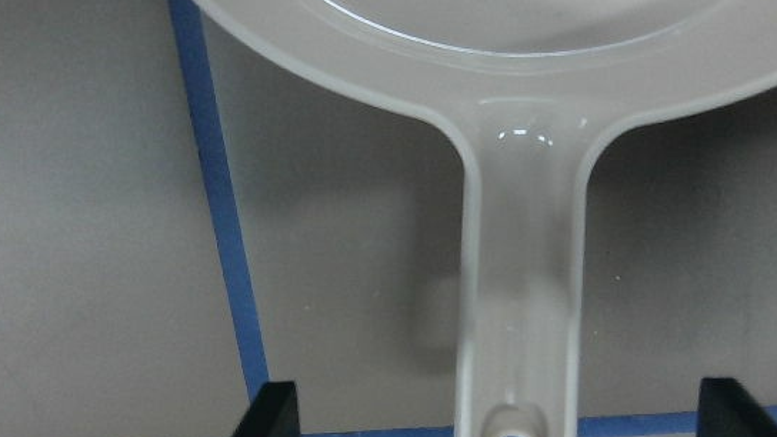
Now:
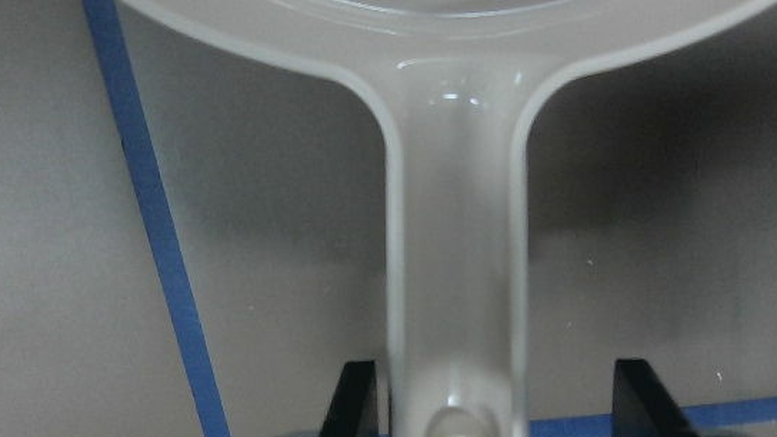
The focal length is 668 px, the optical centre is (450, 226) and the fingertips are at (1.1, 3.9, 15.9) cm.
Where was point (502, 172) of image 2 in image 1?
[566, 204]
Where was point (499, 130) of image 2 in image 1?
[564, 166]
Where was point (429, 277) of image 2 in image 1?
[491, 290]
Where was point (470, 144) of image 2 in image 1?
[537, 177]
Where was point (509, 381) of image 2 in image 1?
[562, 385]
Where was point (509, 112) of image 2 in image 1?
[574, 150]
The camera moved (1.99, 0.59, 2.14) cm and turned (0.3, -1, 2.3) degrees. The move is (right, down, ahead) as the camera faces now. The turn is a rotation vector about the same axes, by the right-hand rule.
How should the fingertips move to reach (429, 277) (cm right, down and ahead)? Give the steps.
Match in image 1: (491, 290)
Lens distortion: small
With the camera's turn undone = (491, 290) rotated by (-0.3, 1, -2.3) degrees = (505, 292)
Disparity in x = 505 - 429 = 76 px
Pixels from centre = 505 - 450 = 55 px
Depth = (focal length × move right - pixels from centre × move ahead) / disparity = (668 × 1.99 - 55 × 2.14) / 76 = (1329.32 - 117.7) / 76 = 1211.62 / 76 = 15.9 cm
Right of the camera = (x - centre x) × depth / focal length = (429 - 450) × 15.9 / 668 = -0.5 cm
Down from the camera = (y - centre y) × depth / focal length = (277 - 226) × 15.9 / 668 = 1.2 cm
Offset = (right, down, depth) - fingertips = (-0.5, 1.2, 15.9) - (1.1, 3.9, 15.9) = (-1.6, -2.7, 0.0) cm
Between the fingers? no
